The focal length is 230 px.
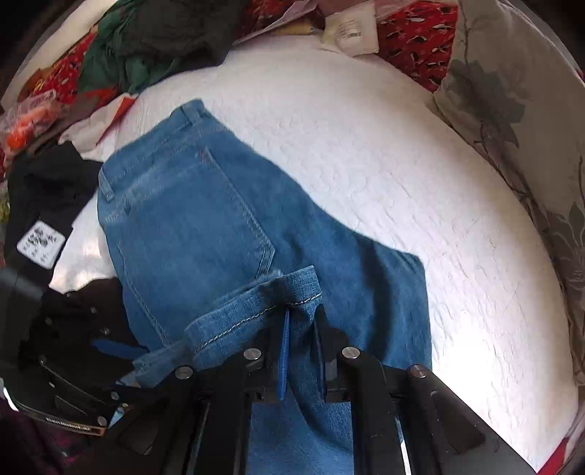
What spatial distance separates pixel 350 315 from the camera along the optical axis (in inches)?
5.82

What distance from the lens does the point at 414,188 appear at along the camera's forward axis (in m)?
0.208

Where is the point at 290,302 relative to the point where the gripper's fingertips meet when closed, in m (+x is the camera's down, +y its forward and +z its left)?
(-0.009, -0.013, 0.005)

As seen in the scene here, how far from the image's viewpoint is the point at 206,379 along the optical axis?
0.214ft

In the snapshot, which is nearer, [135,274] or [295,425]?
[295,425]

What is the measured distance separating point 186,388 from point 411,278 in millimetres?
162

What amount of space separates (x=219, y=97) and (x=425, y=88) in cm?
42.2

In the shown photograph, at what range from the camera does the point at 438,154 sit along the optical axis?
0.229 metres

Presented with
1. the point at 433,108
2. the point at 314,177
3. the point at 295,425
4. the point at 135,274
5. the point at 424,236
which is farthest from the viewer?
the point at 433,108

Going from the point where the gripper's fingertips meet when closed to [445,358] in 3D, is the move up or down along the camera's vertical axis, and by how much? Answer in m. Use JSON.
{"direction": "down", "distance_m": 0.059}

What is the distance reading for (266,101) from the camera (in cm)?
27.2

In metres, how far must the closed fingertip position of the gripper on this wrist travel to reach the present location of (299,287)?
0.022

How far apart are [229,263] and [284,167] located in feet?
0.403

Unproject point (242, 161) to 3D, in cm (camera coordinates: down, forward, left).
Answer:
(-8.4, 19.6, 5.2)

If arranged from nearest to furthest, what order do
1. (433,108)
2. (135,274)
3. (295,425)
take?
(295,425)
(135,274)
(433,108)

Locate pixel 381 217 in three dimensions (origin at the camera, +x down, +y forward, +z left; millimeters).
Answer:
(-31, 196, -77)

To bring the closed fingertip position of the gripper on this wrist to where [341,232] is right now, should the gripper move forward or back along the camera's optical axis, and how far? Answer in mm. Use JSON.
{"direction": "forward", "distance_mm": 39}

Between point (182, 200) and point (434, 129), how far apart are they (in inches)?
13.33

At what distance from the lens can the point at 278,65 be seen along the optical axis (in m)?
0.328

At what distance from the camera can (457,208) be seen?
0.198m

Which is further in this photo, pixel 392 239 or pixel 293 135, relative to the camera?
pixel 293 135

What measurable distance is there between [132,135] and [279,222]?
15.14 inches

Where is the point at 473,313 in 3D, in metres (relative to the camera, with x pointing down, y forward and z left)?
(0.059, 0.159, -0.167)

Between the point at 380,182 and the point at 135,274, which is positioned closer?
the point at 135,274

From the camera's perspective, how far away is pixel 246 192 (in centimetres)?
17.9

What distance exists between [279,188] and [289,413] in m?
0.170

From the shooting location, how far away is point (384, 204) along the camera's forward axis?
0.201m
